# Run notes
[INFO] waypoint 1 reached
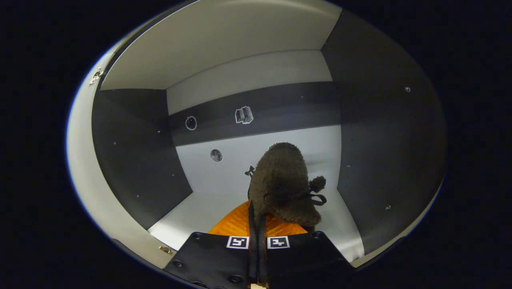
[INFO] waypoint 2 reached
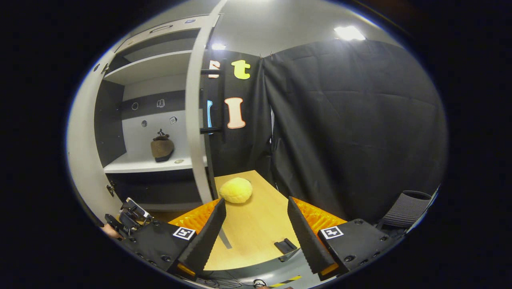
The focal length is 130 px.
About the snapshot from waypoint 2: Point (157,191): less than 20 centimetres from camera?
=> nope
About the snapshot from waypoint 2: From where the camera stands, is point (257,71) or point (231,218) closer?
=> point (231,218)
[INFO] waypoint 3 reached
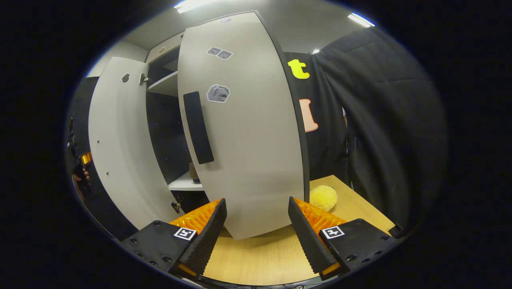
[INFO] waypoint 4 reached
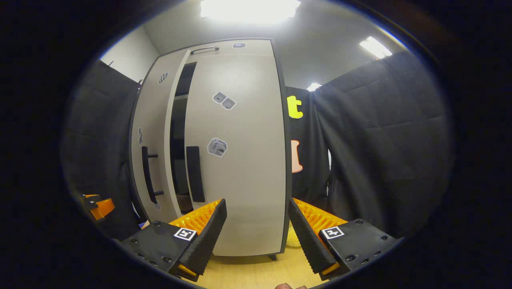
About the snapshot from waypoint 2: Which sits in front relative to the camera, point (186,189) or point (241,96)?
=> point (186,189)
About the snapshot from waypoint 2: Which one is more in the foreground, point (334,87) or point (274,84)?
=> point (334,87)
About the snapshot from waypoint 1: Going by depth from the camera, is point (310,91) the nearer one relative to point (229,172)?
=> yep
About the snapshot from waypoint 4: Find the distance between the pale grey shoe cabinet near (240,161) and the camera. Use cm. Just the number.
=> 27.5
